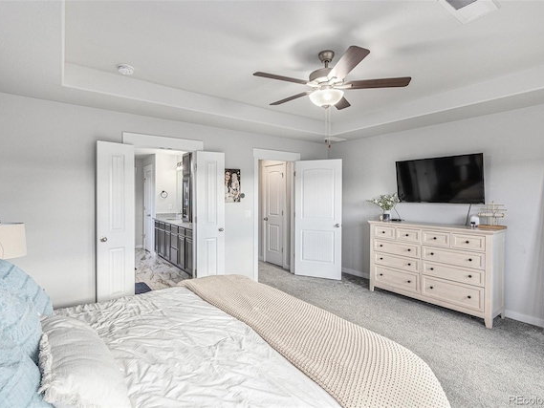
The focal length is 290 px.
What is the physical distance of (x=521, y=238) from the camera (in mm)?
3430

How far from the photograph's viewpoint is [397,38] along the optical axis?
2340 mm

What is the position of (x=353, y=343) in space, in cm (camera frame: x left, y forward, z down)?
(-41, 151, 71)

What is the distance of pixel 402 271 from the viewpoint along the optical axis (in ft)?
13.1

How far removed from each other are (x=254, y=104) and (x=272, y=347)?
3195mm

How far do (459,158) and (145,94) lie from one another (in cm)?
383

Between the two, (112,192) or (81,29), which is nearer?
(81,29)

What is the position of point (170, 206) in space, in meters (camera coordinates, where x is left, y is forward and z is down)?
(2.52, 7.18, 0.07)

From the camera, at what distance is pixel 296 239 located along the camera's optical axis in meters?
5.19

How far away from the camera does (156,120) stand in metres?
3.73

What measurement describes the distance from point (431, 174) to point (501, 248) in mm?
1209

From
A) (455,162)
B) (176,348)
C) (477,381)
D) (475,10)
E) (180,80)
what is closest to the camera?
(176,348)

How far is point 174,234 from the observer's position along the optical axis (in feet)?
18.2

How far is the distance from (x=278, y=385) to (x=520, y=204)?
3.67m

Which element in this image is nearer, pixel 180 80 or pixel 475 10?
pixel 475 10

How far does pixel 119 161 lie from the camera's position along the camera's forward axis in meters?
3.32

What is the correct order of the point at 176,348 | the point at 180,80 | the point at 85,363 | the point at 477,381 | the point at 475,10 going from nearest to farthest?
the point at 85,363, the point at 176,348, the point at 475,10, the point at 477,381, the point at 180,80

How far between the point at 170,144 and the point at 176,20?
1953 mm

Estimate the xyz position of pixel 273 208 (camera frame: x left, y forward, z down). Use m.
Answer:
(-0.03, 6.02, 0.10)

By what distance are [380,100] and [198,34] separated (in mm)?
2525

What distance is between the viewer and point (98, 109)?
331 centimetres

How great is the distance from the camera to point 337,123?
4.84 m

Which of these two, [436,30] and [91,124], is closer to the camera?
[436,30]
